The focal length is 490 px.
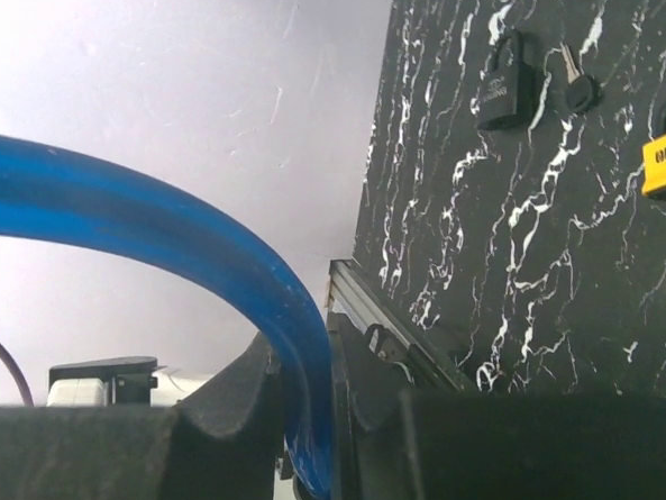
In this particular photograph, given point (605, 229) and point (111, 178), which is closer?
point (111, 178)

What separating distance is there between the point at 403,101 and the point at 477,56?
16.1cm

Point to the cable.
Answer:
[299, 320]

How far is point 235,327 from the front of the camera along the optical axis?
0.886 meters

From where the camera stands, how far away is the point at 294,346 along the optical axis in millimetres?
96

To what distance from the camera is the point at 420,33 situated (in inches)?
24.94

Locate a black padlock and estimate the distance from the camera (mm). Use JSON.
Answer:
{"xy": [510, 80], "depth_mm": 444}

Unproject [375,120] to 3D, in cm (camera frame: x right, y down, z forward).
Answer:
(6.5, -19.8, 75.4)

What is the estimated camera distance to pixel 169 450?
0.115 ft

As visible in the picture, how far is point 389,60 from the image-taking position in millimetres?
713

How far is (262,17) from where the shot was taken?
709 mm

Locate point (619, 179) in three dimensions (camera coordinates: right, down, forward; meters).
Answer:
(0.212, -0.052, 0.367)

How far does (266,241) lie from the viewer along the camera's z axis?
0.845 metres

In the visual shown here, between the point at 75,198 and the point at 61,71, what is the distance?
0.714 metres

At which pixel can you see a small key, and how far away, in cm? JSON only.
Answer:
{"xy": [575, 88], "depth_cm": 40.0}

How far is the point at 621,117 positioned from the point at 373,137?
42.8 cm

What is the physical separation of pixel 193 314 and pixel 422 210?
0.453m

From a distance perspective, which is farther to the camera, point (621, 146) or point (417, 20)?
point (417, 20)

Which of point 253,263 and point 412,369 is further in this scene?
point 412,369

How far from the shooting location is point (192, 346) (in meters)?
0.870
